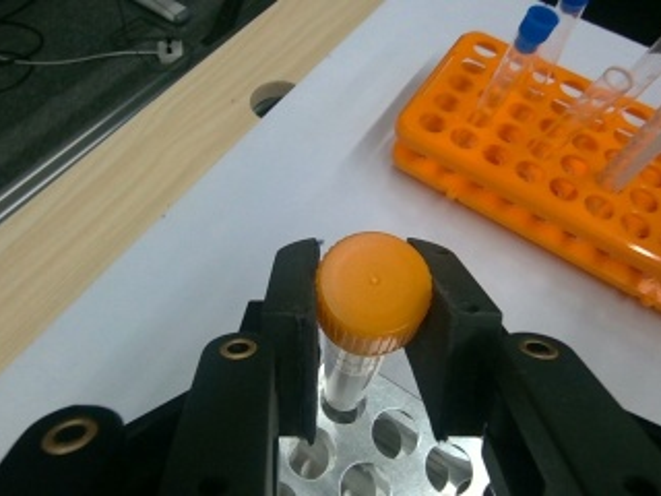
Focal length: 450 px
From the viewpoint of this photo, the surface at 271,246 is 29 centimetres away.
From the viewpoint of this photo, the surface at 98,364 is 25 centimetres away.
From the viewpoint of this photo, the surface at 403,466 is 17 centimetres away.
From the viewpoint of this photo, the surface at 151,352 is 25 centimetres away.
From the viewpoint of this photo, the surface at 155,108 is 37 centimetres away.
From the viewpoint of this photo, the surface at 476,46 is 34 centimetres away.
